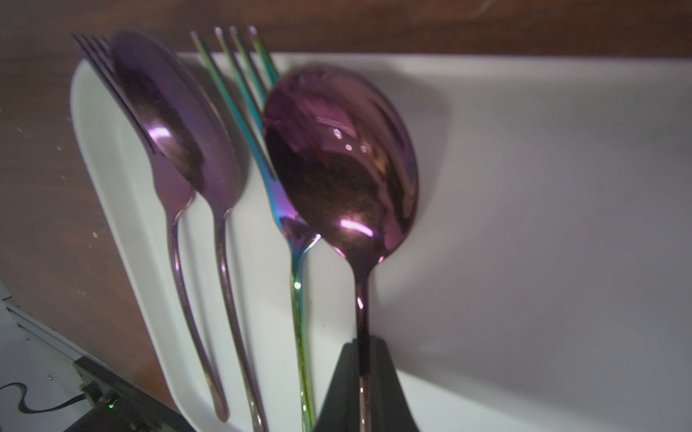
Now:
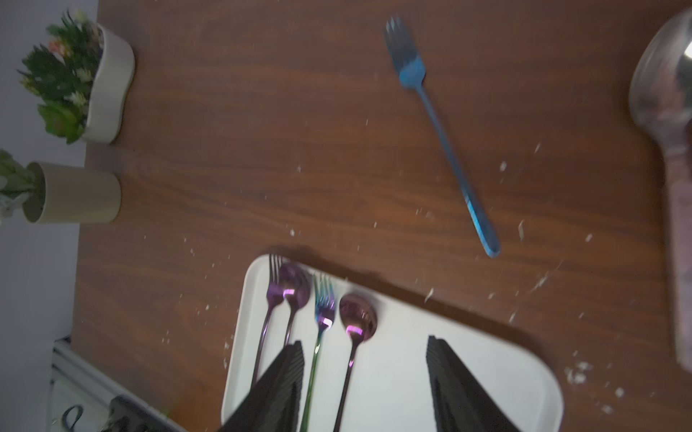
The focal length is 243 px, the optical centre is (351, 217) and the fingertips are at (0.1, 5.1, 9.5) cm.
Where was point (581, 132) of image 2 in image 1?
out of view
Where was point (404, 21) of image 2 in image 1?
out of view
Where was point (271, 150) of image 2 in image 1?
out of view
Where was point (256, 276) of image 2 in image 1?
[116, 145]
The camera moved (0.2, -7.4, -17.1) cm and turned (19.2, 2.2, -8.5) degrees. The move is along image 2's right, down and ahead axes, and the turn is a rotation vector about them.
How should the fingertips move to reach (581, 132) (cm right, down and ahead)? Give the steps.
Match in image 1: out of view, so can't triangulate
Estimated depth ≈ 17.7 cm
Right of the camera ≈ 16.7 cm
Down from the camera ≈ -5.8 cm
Offset = (right, down, depth) - fingertips = (16.7, -5.8, 17.7) - (0.1, 5.1, 9.5) = (16.6, -10.9, 8.2) cm
Is that point where the fingertips would close? no
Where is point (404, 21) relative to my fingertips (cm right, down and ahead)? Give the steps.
Match in image 1: out of view, so can't triangulate
Estimated depth ≈ 22.6 cm
Right of the camera ≈ 4.8 cm
Down from the camera ≈ -17.1 cm
Offset = (right, down, depth) - fingertips = (4.8, -17.1, 22.6) - (0.1, 5.1, 9.5) = (4.7, -22.2, 13.1) cm
Is that point where the fingertips would close? no
